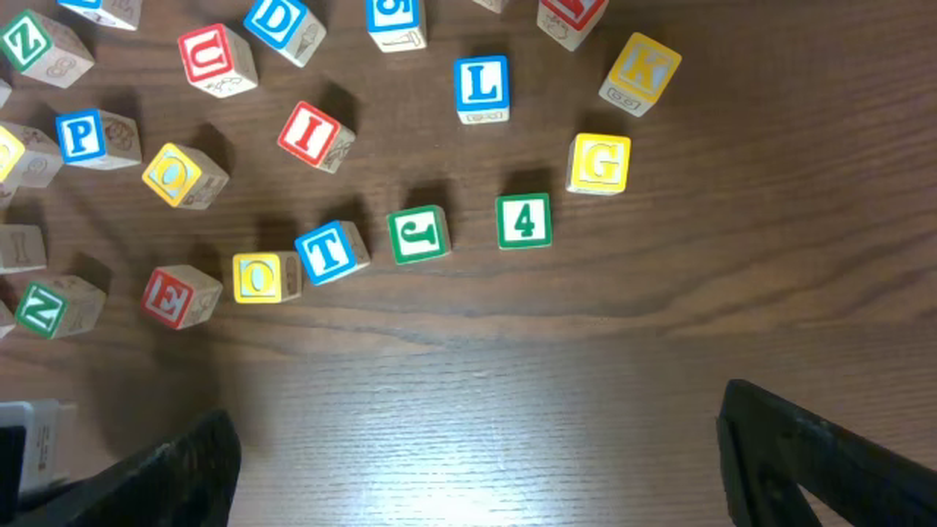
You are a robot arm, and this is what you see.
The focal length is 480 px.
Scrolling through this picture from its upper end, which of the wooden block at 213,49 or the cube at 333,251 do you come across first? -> the wooden block
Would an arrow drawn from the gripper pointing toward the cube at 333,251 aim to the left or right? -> left
